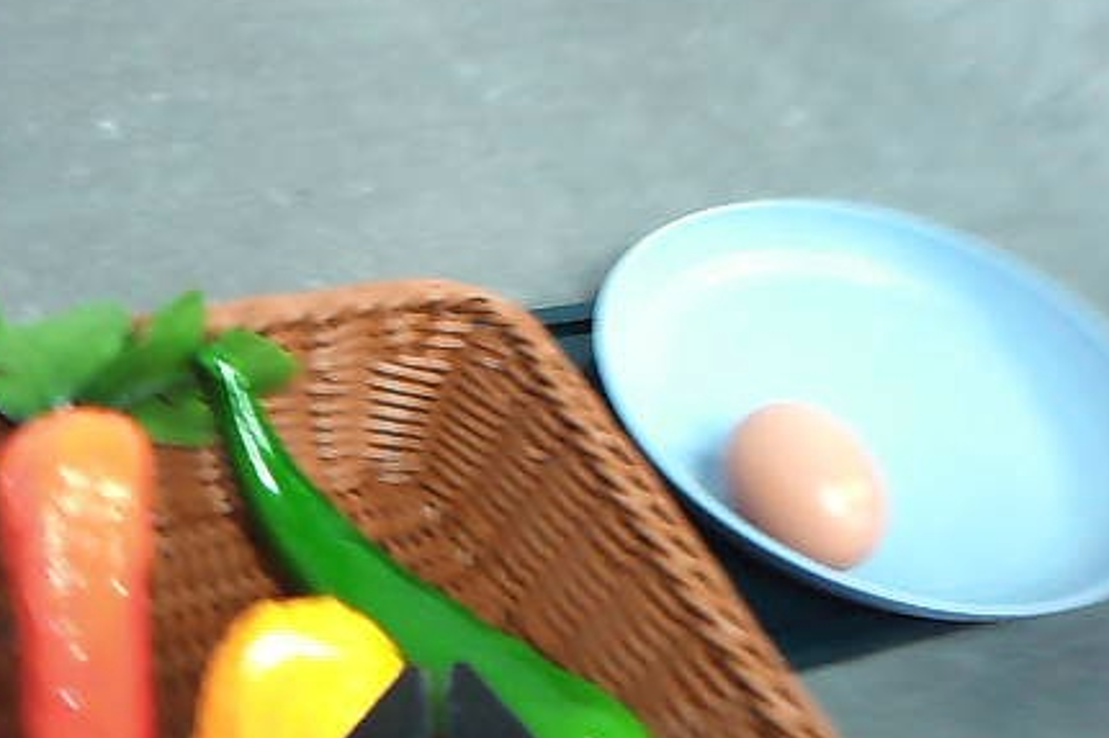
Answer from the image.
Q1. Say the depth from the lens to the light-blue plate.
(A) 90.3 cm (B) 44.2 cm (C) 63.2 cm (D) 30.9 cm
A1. (B)

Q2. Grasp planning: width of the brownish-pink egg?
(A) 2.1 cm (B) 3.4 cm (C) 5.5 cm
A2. (C)

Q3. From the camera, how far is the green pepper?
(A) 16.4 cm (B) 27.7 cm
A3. (B)

